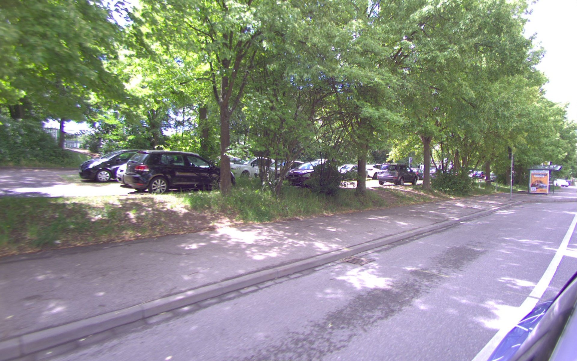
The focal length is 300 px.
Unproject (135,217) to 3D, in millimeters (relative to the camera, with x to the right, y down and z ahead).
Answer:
(-3415, 890, 6838)

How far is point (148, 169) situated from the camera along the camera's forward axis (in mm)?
9646

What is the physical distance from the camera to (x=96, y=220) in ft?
20.5

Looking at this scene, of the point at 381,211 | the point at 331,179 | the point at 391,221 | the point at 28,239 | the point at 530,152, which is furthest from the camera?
the point at 530,152

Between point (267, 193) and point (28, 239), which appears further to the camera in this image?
point (267, 193)

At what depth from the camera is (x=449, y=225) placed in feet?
32.0

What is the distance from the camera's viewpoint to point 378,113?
7960 millimetres

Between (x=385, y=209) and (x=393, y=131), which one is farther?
(x=385, y=209)

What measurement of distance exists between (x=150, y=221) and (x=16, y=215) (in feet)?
7.84

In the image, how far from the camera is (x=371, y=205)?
41.2 ft

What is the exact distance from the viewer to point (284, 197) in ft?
33.7

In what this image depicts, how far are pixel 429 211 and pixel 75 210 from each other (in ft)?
38.5

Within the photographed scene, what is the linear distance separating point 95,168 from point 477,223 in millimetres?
15134

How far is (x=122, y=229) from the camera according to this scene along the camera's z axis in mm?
6113

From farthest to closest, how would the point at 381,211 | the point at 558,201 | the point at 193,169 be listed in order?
the point at 558,201 > the point at 381,211 > the point at 193,169

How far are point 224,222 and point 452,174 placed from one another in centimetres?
2072

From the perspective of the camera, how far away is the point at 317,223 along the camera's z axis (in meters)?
8.27

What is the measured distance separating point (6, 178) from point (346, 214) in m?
14.0

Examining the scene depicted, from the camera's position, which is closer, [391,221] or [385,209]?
[391,221]

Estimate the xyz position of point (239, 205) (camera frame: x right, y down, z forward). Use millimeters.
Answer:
(-1305, 789, 8698)

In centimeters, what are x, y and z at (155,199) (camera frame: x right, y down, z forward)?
(-366, 62, 844)

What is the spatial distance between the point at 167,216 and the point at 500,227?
9843 millimetres

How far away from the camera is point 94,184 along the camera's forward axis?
40.0ft
